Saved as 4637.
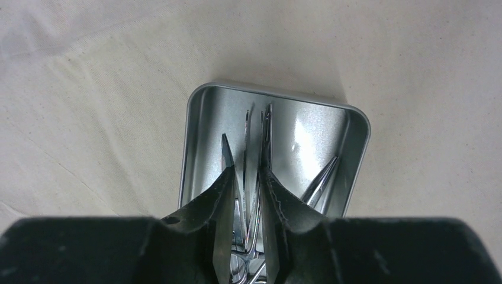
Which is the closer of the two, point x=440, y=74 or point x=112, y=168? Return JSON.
{"estimate": "point x=440, y=74"}
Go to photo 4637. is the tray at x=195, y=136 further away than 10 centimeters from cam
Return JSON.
{"estimate": true}
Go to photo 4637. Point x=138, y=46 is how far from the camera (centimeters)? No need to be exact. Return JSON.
{"estimate_cm": 14}
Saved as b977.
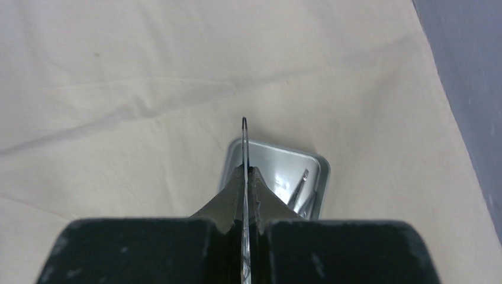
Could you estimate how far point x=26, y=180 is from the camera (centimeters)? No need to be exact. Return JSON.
{"estimate_cm": 24}
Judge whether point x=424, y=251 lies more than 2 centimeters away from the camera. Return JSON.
{"estimate": true}
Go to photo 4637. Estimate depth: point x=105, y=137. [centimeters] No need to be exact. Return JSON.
{"estimate_cm": 15}
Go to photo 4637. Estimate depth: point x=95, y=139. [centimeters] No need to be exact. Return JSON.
{"estimate_cm": 16}
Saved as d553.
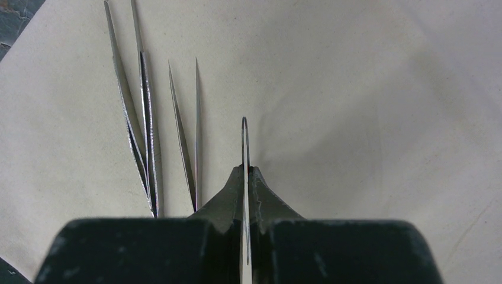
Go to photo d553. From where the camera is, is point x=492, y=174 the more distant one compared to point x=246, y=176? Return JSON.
{"estimate": true}
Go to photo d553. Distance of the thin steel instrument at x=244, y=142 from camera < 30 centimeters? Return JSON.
{"estimate": true}
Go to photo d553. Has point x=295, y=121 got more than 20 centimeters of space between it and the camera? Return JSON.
{"estimate": false}
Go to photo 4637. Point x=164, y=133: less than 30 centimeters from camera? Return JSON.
{"estimate": true}
